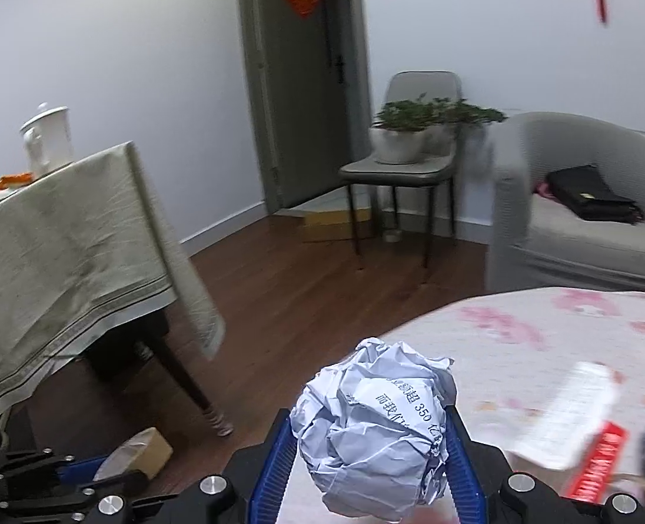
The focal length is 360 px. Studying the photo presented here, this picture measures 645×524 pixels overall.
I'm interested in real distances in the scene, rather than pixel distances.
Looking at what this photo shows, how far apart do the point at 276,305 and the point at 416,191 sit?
91.0cm

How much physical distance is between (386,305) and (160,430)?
33.96 inches

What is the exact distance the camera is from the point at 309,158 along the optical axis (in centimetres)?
262.3

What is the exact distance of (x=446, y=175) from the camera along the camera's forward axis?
1.289 m

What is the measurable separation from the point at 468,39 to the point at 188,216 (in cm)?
171.5

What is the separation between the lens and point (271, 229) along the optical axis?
7.342 ft

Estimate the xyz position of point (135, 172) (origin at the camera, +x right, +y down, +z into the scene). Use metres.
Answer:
(-0.310, -0.158, 0.533)

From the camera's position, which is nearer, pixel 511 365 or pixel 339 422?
pixel 339 422

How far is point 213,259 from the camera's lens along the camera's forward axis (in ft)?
6.369

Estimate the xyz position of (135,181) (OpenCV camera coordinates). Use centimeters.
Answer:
(-31.1, -14.2, 53.4)

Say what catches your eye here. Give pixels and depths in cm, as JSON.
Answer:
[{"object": "crumpled paper ball", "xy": [376, 436], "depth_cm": 9.4}, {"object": "torn box", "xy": [574, 424], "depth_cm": 12.2}]

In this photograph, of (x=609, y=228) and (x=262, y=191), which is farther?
(x=262, y=191)

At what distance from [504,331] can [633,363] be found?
124 mm

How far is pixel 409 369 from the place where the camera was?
0.378 ft

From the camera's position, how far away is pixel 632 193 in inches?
35.53

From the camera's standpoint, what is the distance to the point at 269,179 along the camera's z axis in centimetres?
242.2

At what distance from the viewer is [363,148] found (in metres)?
3.039

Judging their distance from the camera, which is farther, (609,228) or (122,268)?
(609,228)
